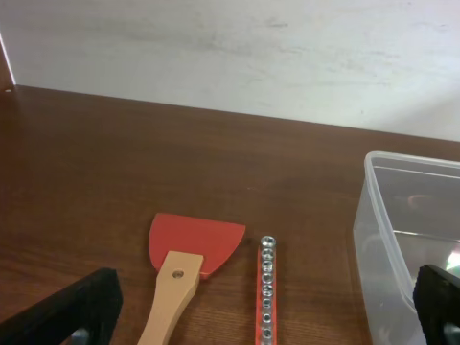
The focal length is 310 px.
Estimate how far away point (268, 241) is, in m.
0.32
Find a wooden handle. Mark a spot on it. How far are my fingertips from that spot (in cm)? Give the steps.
Where the fingertips would meet: at (266, 283), depth ≈ 9.5 cm
Wooden handle: at (178, 273), depth ≈ 27.5 cm
Ahead = object depth - fingertip depth = 27.5 - 9.5 = 18.0 cm
Right of the fingertips ≈ -8.0 cm
Down from the fingertips ≈ 5.5 cm
Distance = sqrt(ahead^2 + right^2 + down^2) = sqrt(18.0^2 + (-8.0)^2 + 5.5^2) = 20.5 cm
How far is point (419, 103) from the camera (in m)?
0.59
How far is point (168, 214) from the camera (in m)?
0.36
